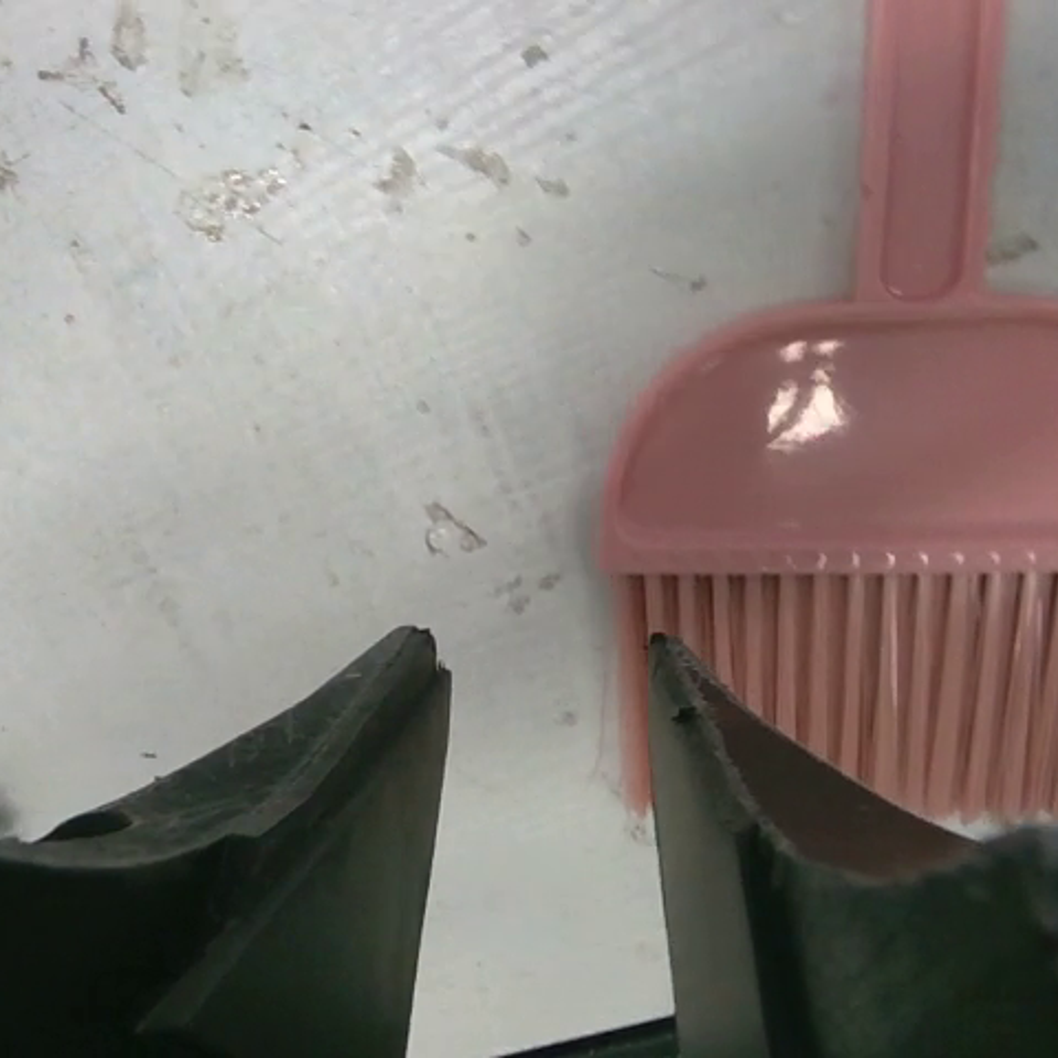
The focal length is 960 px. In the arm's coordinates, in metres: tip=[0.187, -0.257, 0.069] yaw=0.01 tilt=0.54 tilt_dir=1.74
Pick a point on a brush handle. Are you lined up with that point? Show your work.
Brush handle: pixel (924, 270)
Spot straight below the gripper: (576, 525)
Error right in the image ≈ 0.065 m
Error up in the image ≈ 0.053 m
Image right, in the arm's axes = (cos(yaw), sin(yaw)) = (cos(0.01), sin(0.01)) = (1.000, 0.010)
Image up, in the arm's axes = (-sin(yaw), cos(yaw)) = (-0.010, 1.000)
Move = error right * image right + error up * image up = 0.065 * (1.000, 0.010) + 0.053 * (-0.010, 1.000) = (0.064, 0.054) m
Goal = tip + move = (0.187, -0.257) + (0.064, 0.054) = (0.251, -0.203) m
Distance to move = sqrt(0.064^2 + 0.054^2) = 0.084 m
Lined up (within 0.02 m)? 0.084 >= 0.02, so no
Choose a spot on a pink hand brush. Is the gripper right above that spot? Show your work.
Pink hand brush: pixel (918, 494)
Spot straight below the gripper: (576, 525)
Error right in the image ≈ 0.069 m
Error up in the image ≈ 0.009 m
Image right, in the arm's axes = (cos(yaw), sin(yaw)) = (cos(0.01), sin(0.01)) = (1.000, 0.010)
Image up, in the arm's axes = (-sin(yaw), cos(yaw)) = (-0.010, 1.000)
Move = error right * image right + error up * image up = 0.069 * (1.000, 0.010) + 0.009 * (-0.010, 1.000) = (0.069, 0.010) m
Goal = tip + move = (0.187, -0.257) + (0.069, 0.010) = (0.256, -0.247) m
Distance to move = sqrt(0.069^2 + 0.010^2) = 0.070 m
Lined up (within 0.02 m)? 0.070 >= 0.02, so no
